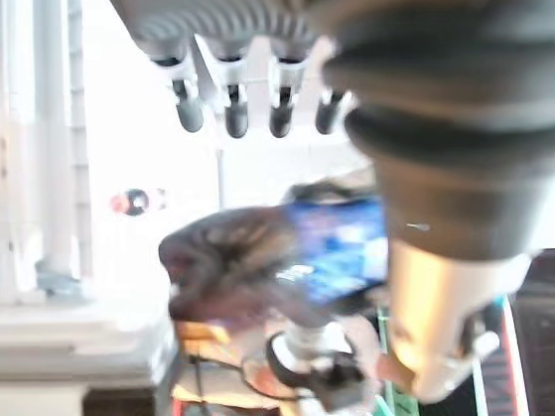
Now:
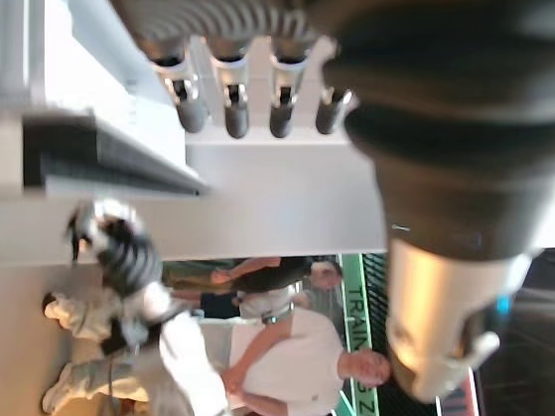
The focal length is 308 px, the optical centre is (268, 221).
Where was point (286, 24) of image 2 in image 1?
on the gripper
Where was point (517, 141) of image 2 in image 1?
on the gripper
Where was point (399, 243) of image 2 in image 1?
on the gripper
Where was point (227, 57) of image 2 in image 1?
on the gripper
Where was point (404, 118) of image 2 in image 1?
on the gripper
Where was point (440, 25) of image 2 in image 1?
on the gripper
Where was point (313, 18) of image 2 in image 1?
on the gripper
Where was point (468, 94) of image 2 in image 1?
on the gripper
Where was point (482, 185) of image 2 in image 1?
on the gripper
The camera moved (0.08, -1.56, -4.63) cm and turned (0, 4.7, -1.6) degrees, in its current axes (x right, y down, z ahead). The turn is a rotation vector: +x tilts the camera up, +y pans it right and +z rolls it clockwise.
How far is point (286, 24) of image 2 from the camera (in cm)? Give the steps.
Same point in image 1: it moves with the camera, so can't triangulate
Depth: about 7.1 cm
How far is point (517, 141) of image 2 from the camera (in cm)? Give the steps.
Same point in image 1: it moves with the camera, so can't triangulate
Depth: about 5.2 cm
